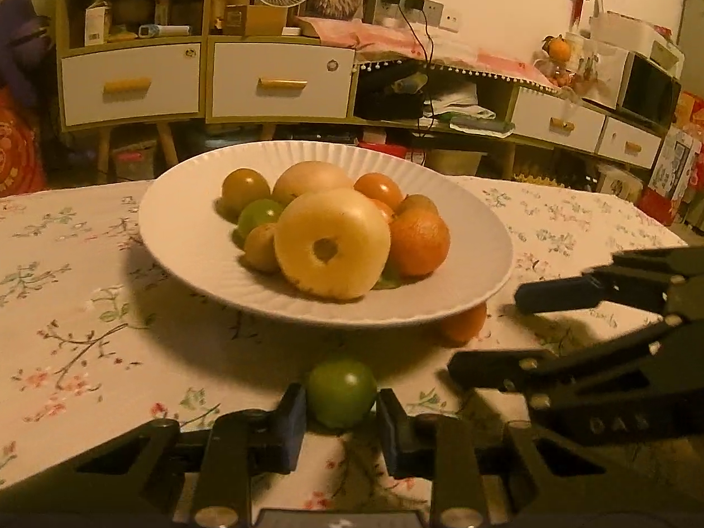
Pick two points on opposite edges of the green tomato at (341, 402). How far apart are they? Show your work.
Actual size ≈ 2.7 cm
Edges: (341, 359), (341, 430)
Apparent size = 430 - 359 = 71 px
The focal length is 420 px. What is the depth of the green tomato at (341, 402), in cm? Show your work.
Distance = focal length · actual size / apparent size = 420 · 2.7 / 71 = 16.0 cm
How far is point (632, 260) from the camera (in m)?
0.18
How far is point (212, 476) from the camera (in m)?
0.07
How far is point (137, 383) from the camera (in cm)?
16.1
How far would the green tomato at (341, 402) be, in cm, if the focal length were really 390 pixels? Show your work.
Distance = focal length · actual size / apparent size = 390 · 2.7 / 71 = 14.8 cm
